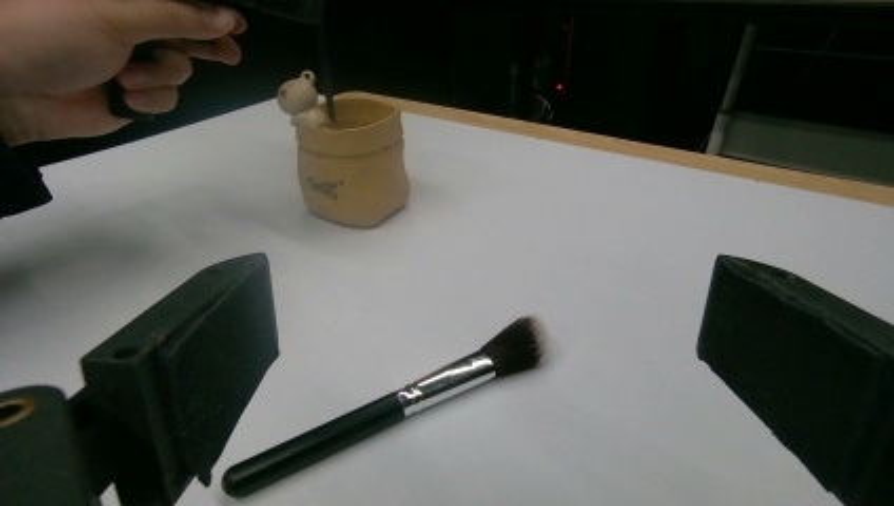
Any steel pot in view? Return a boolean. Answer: False
Where in the image can you see a pot? Answer: (351, 159)
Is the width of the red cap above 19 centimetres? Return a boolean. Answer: Can't see any red cap.
